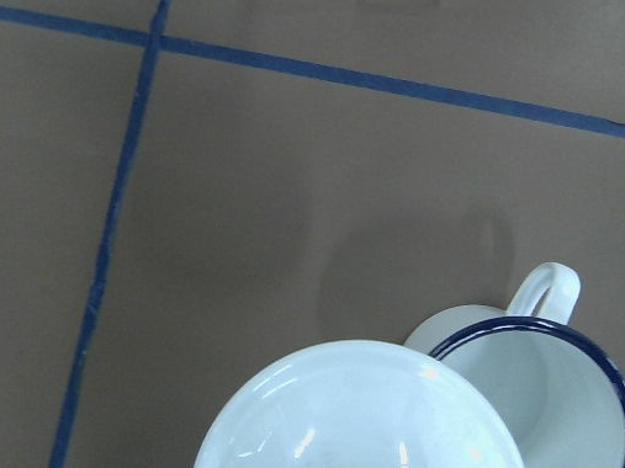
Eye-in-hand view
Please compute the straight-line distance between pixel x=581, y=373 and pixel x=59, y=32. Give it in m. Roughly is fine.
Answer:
~0.37 m
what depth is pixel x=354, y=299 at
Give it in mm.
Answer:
Somewhere near 365 mm.
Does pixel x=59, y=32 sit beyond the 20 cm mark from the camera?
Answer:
Yes.
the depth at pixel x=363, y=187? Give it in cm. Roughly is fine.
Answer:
Around 36 cm.
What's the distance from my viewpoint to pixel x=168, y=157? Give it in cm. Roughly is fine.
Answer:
Somewhere near 37 cm.
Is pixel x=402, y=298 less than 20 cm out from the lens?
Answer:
No.
